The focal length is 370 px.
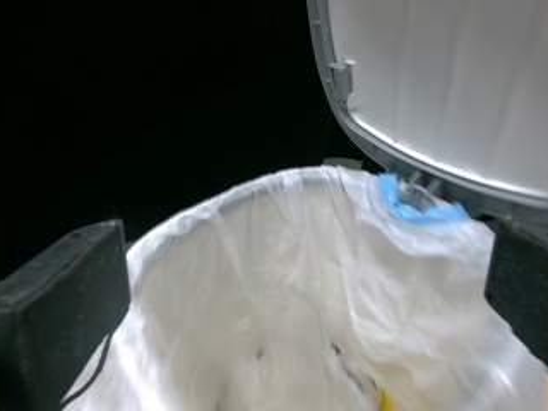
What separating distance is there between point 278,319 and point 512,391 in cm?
22.6

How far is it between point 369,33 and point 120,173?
0.610 meters

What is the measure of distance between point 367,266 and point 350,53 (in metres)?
0.159

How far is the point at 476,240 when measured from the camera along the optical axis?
21.9cm

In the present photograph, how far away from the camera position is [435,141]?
0.774ft

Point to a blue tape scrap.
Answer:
(416, 216)

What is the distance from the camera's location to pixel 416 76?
228 mm

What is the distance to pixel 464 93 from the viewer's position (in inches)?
8.27

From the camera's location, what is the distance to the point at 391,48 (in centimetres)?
23.2

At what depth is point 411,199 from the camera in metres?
0.252

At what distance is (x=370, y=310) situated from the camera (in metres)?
0.312

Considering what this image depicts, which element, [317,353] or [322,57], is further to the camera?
[317,353]

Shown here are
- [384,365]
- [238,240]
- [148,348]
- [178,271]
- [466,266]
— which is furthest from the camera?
[384,365]

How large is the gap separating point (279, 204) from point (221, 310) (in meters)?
0.103

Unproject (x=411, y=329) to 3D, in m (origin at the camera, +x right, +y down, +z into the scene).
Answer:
(0.106, 0.095, 0.286)

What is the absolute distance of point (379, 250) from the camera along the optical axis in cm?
27.3

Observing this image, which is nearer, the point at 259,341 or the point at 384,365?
the point at 384,365

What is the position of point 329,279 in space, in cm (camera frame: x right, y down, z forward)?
(4.9, 6.5, 32.7)
